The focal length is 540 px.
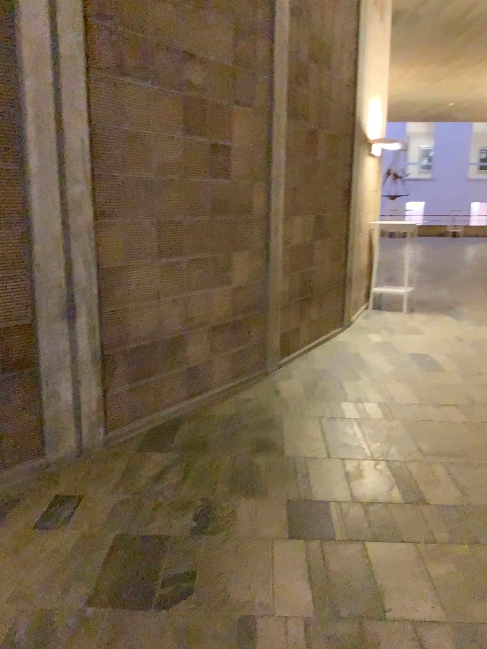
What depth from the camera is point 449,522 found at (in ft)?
8.04

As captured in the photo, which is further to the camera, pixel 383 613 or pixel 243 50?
pixel 243 50

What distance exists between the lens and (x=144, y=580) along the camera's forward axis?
6.79 ft

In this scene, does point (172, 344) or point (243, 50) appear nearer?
point (172, 344)

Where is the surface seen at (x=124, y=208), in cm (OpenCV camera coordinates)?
(-68, -63, 310)

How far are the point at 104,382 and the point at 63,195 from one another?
109cm

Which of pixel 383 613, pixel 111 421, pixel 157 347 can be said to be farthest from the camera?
pixel 157 347

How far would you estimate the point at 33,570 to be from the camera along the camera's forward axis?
2.13 meters

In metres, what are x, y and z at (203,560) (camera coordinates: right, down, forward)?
(-0.16, 0.99, 2.20)

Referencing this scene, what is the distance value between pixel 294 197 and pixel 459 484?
275 centimetres

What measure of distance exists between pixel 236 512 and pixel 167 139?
2187 millimetres

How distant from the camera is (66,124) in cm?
272

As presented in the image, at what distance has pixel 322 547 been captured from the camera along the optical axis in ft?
7.48

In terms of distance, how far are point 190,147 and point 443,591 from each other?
2.79 metres

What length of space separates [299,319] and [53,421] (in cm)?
264

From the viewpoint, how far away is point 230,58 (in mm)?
3715

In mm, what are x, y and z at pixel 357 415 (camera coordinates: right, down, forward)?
(789, 674, 3697)

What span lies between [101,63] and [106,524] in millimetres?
2314

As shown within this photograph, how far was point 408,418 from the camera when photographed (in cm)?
365

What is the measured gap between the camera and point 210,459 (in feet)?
10.0

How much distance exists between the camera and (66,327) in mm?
2893

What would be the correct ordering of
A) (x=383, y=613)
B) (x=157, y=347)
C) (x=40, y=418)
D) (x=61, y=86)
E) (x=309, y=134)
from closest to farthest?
(x=383, y=613), (x=61, y=86), (x=40, y=418), (x=157, y=347), (x=309, y=134)

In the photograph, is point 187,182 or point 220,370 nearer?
point 187,182
